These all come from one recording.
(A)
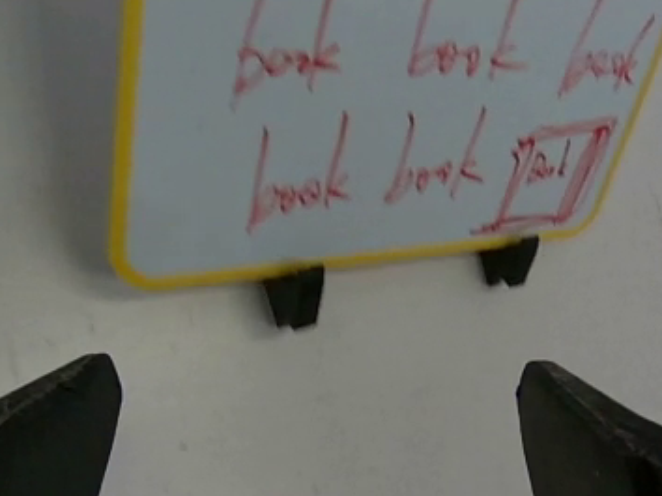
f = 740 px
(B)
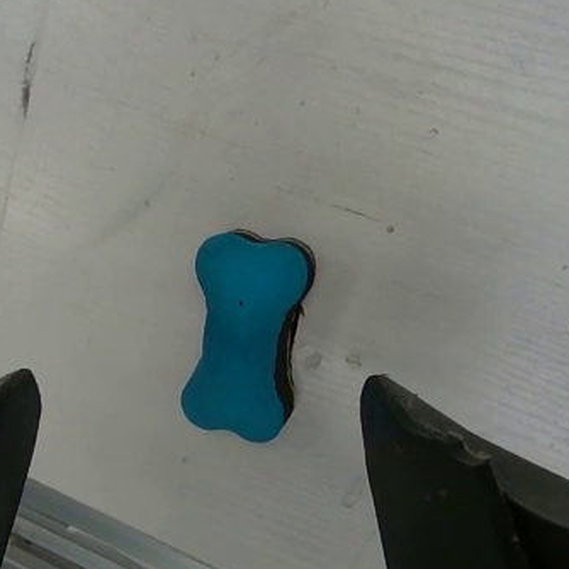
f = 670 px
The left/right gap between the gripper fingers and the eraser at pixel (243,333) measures 1.2 cm right.
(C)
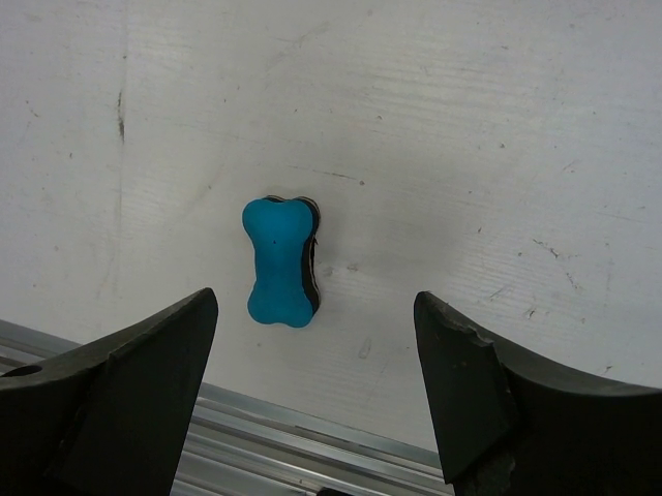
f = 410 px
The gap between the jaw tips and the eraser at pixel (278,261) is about 7.4 cm.
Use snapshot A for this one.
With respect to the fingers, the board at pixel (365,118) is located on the right.
